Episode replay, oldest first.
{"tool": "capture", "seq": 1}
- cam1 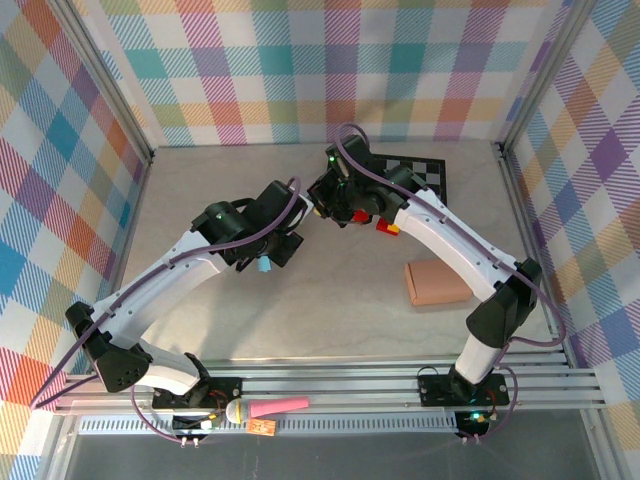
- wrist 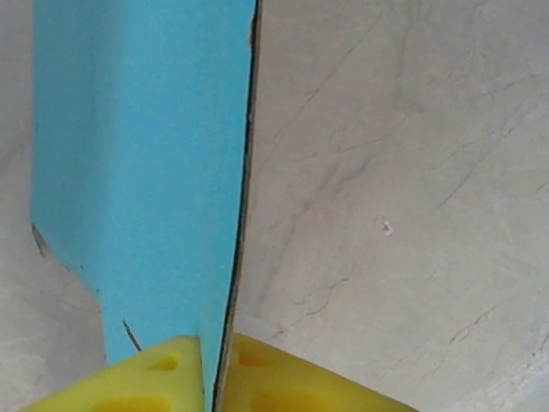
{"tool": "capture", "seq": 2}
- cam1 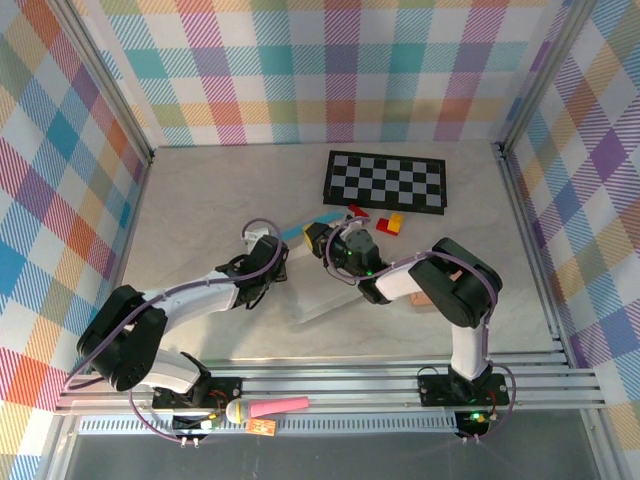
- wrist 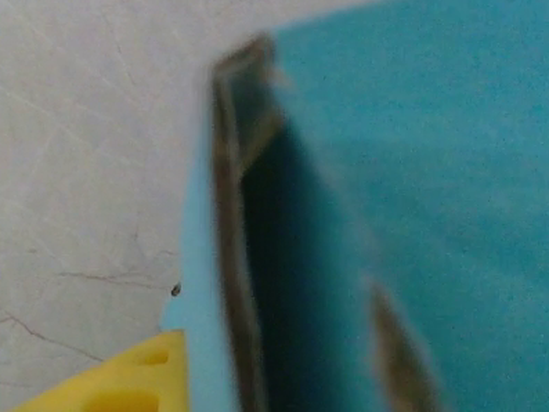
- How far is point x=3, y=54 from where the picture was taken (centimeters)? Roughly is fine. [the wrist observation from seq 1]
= 36
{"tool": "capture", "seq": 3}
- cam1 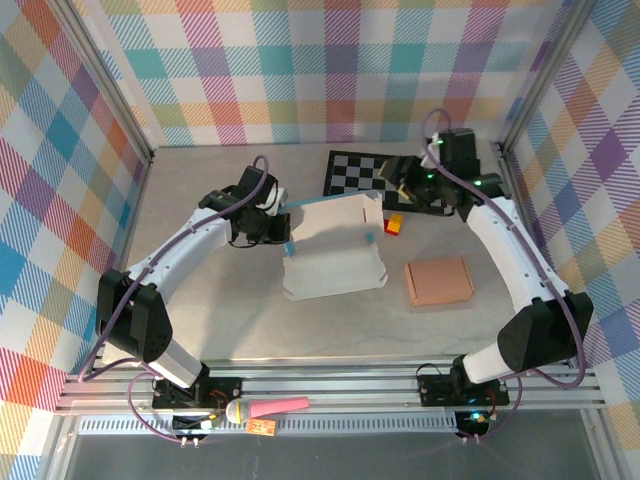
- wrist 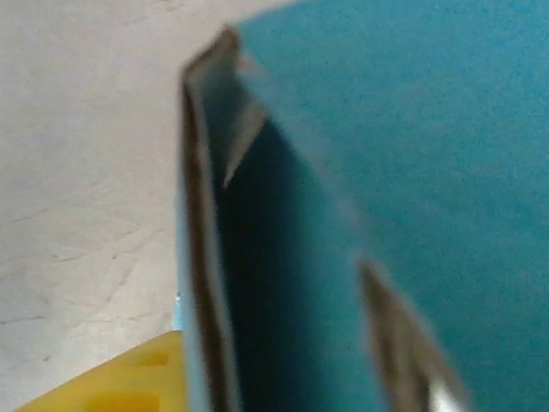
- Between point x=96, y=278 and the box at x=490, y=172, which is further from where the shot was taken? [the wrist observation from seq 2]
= box at x=490, y=172
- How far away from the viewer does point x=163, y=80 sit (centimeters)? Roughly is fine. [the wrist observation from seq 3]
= 23
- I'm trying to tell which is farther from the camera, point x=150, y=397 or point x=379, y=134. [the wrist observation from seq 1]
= point x=379, y=134
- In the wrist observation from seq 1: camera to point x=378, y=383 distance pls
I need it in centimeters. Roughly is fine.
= 33
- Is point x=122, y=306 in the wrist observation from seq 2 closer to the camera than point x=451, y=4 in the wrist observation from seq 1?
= Yep
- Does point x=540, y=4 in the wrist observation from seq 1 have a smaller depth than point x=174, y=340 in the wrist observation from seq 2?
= Nope
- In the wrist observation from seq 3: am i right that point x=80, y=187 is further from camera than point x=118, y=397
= Yep
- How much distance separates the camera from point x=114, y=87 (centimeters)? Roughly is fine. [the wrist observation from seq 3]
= 22
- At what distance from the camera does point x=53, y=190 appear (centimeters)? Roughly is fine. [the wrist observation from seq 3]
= 21
